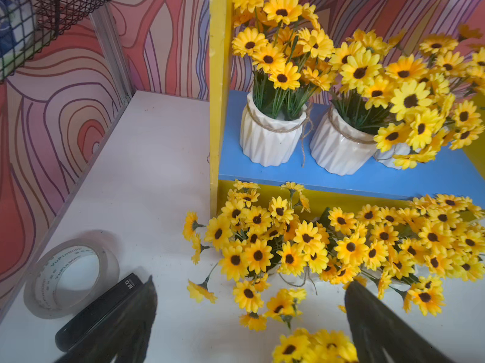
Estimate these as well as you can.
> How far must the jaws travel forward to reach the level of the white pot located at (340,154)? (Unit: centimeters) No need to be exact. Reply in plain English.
The axial distance from the jaws to the white pot located at (340,154) is 22 centimeters.
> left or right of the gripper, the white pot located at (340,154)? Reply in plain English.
Relative to the gripper, the white pot located at (340,154) is on the right.
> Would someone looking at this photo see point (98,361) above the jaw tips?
No.
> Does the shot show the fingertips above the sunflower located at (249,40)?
No.
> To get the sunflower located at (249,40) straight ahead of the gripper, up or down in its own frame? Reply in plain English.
To aim directly at the sunflower located at (249,40), the end effector must shift, in its own frame, up.
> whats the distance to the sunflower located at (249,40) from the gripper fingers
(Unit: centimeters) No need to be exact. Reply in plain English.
Distance from the claw tips to the sunflower located at (249,40) is estimated at 23 centimeters.
